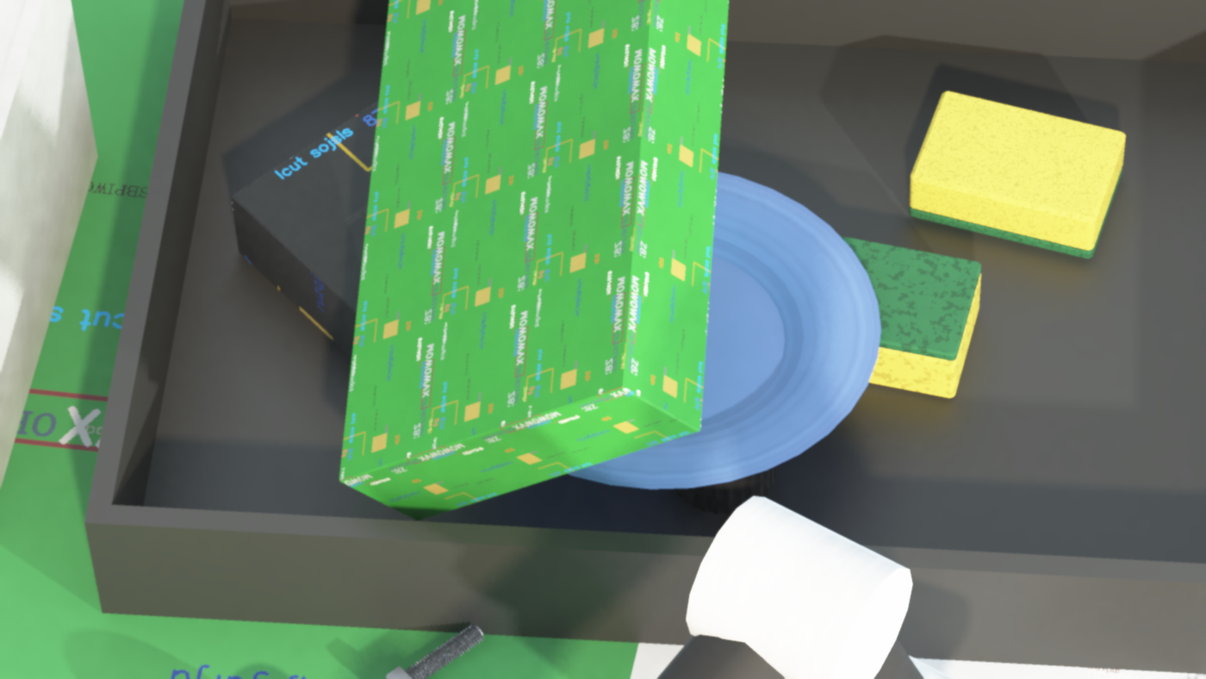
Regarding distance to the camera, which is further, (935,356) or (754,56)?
(754,56)

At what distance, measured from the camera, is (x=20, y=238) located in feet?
7.471

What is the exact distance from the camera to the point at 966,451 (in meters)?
2.286

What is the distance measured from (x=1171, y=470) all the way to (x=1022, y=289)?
0.135m

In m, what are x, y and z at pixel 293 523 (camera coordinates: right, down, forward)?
(-0.147, 0.087, 2.180)

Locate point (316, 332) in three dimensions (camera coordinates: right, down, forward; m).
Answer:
(-0.146, -0.004, 2.343)

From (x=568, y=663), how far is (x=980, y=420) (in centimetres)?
24.8

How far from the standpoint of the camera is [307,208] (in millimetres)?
2334

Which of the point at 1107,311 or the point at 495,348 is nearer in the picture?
the point at 495,348

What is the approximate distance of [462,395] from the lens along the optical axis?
2144mm

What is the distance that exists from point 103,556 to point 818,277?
383 millimetres

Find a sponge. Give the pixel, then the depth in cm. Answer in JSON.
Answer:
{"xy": [1016, 174], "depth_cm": 235.4}

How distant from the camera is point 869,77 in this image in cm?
244.0

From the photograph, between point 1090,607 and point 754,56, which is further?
point 754,56

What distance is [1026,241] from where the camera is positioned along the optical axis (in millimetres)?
2364

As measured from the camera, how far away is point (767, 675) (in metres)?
1.829

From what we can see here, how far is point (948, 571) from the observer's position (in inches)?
84.84

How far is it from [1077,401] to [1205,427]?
0.214 feet
